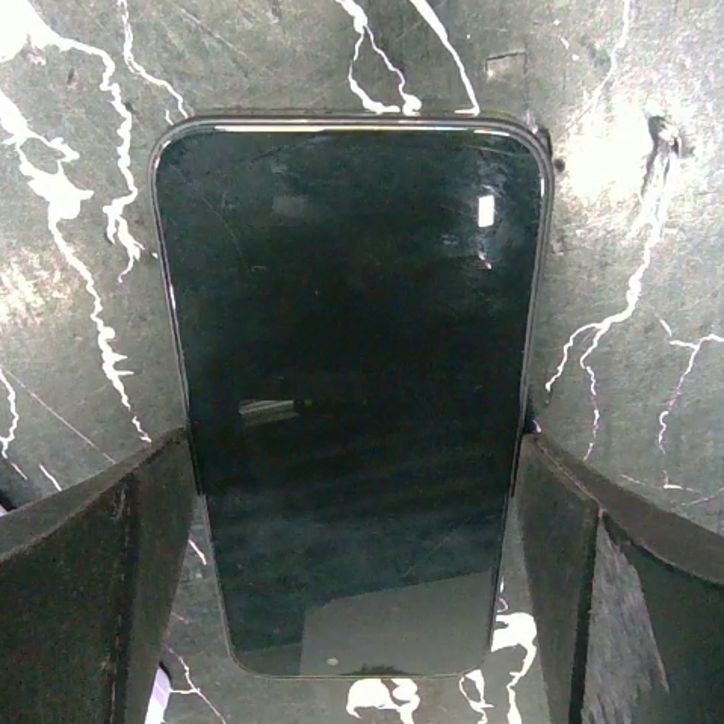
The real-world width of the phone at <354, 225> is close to 6.9 centimeters.
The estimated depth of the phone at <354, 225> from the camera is 11.7 centimeters.
